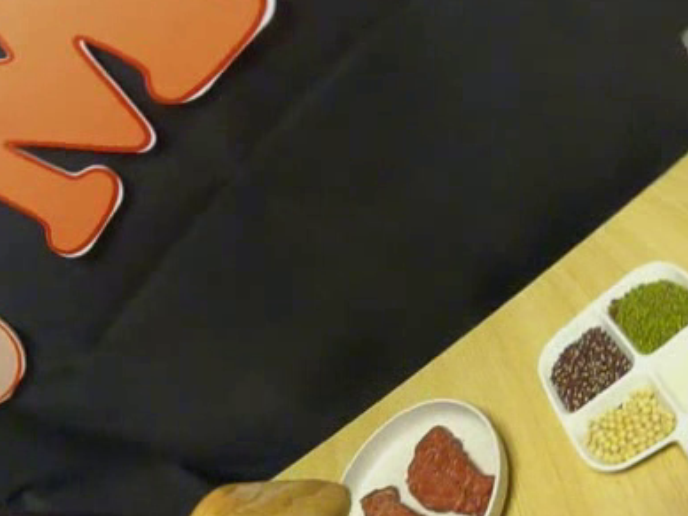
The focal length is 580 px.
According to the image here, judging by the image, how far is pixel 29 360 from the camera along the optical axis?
591 mm

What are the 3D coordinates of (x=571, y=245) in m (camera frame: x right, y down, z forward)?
(0.245, -0.029, 0.583)

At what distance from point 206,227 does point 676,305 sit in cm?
43.3

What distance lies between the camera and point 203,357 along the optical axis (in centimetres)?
63.9

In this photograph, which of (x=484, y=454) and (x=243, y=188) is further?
(x=243, y=188)

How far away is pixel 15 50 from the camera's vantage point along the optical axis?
43.3 cm

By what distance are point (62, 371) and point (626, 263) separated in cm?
63.3

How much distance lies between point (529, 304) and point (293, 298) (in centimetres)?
24.9

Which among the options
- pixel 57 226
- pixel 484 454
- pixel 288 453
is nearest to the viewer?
pixel 484 454

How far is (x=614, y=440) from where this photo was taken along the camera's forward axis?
36.3 centimetres

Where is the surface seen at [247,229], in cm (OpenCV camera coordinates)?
(-9.4, -3.3, 56.1)

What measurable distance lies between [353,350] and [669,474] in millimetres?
399

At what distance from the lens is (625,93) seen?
19.47 inches

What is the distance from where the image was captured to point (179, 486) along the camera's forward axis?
2.322 feet

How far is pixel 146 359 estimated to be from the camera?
24.88 inches

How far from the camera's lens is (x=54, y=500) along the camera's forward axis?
613 mm

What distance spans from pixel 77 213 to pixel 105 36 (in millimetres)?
208

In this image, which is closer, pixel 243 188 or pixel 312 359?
pixel 243 188

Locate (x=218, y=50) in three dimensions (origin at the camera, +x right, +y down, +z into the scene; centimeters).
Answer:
(-9.4, -21.3, 46.6)

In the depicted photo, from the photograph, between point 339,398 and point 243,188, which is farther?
point 339,398

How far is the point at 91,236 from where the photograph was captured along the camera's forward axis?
54.4 centimetres

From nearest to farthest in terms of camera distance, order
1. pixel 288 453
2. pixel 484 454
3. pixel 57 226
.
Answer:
pixel 484 454 → pixel 57 226 → pixel 288 453

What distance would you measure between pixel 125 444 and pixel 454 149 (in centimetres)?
57.1
